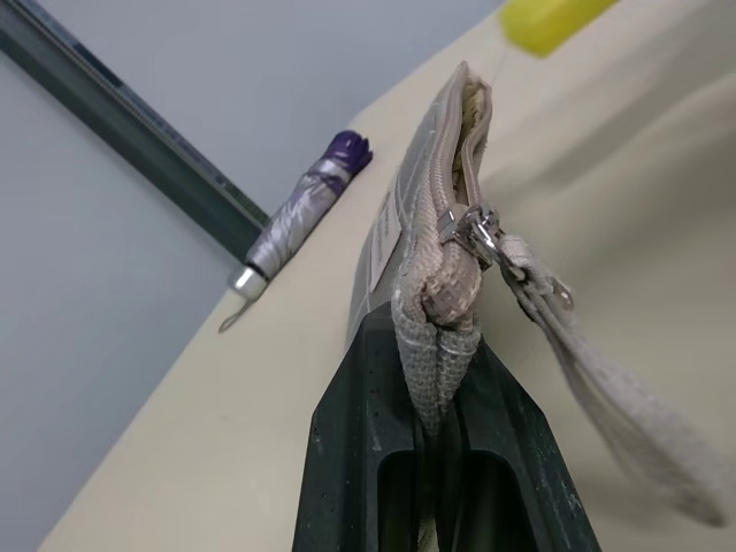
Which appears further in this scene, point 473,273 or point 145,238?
point 145,238

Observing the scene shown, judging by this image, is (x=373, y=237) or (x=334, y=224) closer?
(x=373, y=237)

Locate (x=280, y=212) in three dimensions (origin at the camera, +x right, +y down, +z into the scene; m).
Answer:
(-0.097, -0.072, 0.487)

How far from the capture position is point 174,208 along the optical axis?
0.881 m

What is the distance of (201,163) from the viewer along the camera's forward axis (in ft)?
2.773

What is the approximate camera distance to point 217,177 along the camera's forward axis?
85.8 centimetres

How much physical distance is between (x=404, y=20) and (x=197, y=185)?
494mm

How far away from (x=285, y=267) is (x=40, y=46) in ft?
2.060

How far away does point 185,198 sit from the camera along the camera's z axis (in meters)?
0.851

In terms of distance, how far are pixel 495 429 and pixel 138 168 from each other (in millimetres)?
901

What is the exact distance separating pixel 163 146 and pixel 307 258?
0.525m

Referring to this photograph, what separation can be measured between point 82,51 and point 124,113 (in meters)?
0.113

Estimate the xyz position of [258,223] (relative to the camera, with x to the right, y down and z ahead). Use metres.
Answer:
(-0.218, -0.108, 0.880)

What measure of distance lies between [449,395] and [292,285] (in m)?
0.355

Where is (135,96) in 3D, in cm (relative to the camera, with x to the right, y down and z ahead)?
(-40.9, -31.9, 77.7)

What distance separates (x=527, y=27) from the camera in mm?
148

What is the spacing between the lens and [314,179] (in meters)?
0.495

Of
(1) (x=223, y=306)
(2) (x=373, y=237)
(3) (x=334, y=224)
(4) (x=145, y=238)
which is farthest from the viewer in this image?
(4) (x=145, y=238)

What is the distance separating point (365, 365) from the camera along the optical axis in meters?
0.069

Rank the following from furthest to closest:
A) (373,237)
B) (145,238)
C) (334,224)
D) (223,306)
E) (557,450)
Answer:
1. (145,238)
2. (223,306)
3. (334,224)
4. (373,237)
5. (557,450)

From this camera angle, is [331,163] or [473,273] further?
[331,163]

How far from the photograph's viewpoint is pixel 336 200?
51.1cm

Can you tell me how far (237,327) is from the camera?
44.3 cm
